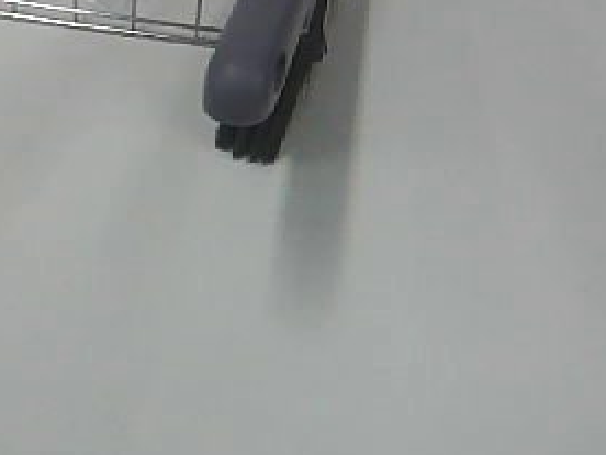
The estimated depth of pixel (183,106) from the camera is 0.596 m.
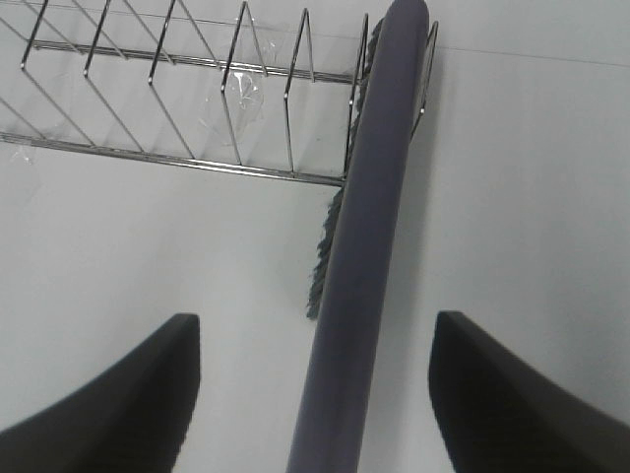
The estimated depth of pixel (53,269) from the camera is 0.360 m.
